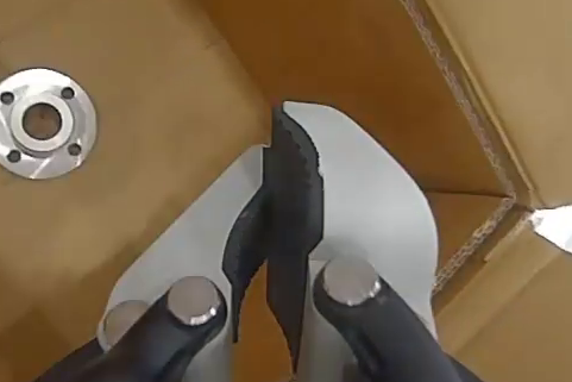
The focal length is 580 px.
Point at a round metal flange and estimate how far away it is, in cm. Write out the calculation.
Location: (37, 117)
Edge pixels: (39, 68), (39, 179)
Span in the image = 179 - 68 = 111 px
Real span ≈ 5.7 cm
Distance from the camera = focal length × real span / span in the image = 580 × 5.7 / 111 = 29.8 cm
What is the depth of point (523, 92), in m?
0.211
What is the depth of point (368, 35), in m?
0.239
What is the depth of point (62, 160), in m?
0.297
